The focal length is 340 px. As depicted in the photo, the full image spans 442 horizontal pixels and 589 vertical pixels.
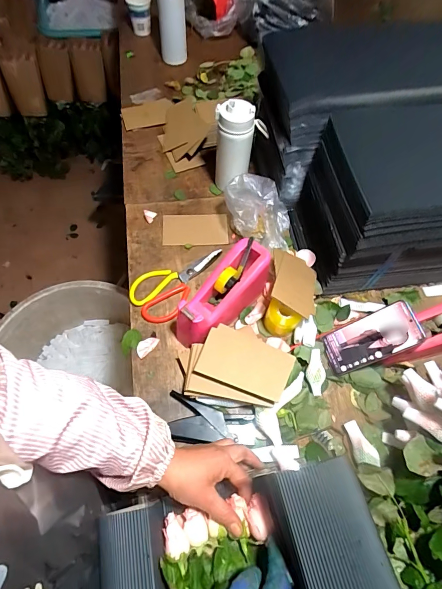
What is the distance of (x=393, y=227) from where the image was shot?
50.1cm

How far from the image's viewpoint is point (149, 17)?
3.584 ft

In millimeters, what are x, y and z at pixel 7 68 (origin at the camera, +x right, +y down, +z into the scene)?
(-1010, -1067, 1607)

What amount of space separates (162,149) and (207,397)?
0.60 metres

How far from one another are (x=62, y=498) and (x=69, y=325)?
0.95m

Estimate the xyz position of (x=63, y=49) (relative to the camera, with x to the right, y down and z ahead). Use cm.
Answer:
(-76.9, -119.9, 166.5)

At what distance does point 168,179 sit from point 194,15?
67.8cm

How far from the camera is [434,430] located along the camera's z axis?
1.543 feet

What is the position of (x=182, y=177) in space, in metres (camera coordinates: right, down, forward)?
(-0.090, -0.276, 0.799)

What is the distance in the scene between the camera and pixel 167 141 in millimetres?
832

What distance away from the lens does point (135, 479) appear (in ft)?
1.26

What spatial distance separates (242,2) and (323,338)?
0.98 m

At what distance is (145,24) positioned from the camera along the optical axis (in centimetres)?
103.7

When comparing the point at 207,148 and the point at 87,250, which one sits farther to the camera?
the point at 87,250

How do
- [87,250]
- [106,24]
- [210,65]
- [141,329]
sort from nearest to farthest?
[141,329] → [210,65] → [87,250] → [106,24]

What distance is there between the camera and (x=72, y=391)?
37.2cm

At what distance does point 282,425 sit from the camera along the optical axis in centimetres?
55.9

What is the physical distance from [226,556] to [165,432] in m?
0.17

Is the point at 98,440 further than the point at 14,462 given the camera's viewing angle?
Yes

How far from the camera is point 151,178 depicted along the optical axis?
786 mm

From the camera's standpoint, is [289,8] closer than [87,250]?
Yes

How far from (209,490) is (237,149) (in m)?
0.59

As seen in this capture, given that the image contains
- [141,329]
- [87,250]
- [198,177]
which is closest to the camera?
[141,329]
